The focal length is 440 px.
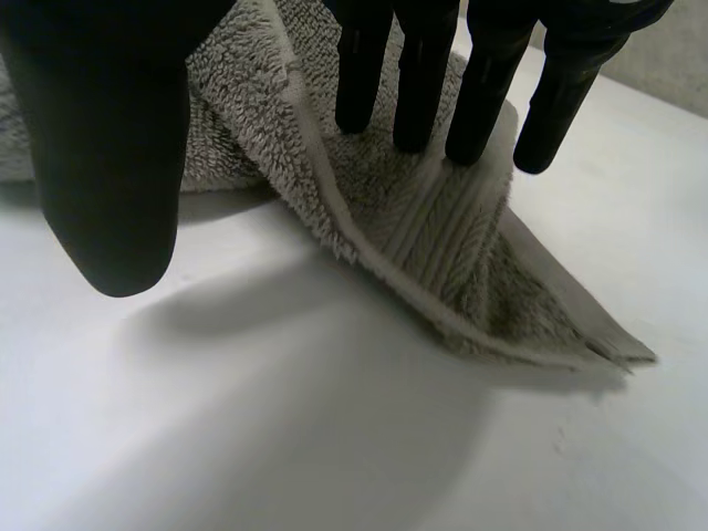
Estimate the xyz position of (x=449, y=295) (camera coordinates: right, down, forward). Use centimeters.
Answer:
(3.6, 1.2, 15.9)

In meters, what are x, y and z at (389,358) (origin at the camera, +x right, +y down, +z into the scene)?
(0.012, 0.030, 0.134)

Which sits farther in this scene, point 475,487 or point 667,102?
point 667,102

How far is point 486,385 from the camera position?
13.4cm

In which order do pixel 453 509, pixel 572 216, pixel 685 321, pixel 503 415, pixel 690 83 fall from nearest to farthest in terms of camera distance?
1. pixel 453 509
2. pixel 503 415
3. pixel 685 321
4. pixel 572 216
5. pixel 690 83

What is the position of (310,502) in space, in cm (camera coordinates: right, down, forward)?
(-0.9, 5.6, 10.0)

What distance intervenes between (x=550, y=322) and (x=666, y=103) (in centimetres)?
51.7

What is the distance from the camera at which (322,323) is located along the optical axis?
0.14 m

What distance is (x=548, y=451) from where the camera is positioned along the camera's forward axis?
0.400ft

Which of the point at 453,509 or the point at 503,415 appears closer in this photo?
the point at 453,509

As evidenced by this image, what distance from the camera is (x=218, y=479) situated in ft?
0.33

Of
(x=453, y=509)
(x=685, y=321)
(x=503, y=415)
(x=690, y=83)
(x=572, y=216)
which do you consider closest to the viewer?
(x=453, y=509)

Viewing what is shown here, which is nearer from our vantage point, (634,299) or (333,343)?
(333,343)

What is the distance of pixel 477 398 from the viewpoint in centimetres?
13.0

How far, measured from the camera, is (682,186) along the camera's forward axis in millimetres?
300

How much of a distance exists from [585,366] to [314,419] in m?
0.10

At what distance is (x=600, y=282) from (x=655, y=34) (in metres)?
0.49

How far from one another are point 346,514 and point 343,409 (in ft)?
0.09

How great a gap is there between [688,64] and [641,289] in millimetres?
466

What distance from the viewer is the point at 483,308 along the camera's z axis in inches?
6.28

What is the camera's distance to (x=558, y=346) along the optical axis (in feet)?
0.50

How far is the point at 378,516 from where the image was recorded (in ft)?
0.33

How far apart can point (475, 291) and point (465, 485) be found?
0.07 meters
